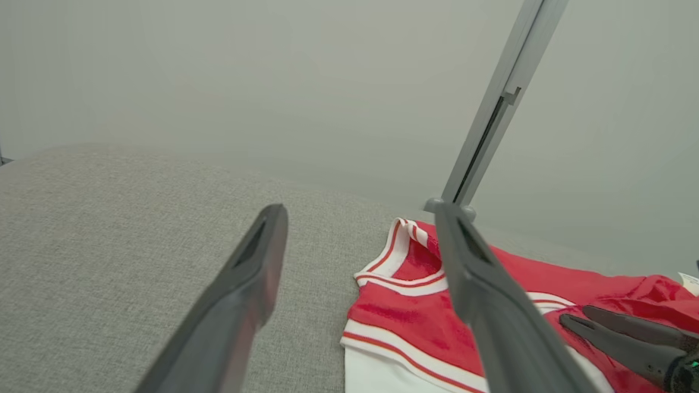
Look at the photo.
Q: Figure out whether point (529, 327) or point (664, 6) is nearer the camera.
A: point (529, 327)
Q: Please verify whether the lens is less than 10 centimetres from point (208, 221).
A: no
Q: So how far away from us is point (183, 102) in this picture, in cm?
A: approximately 73.1 centimetres
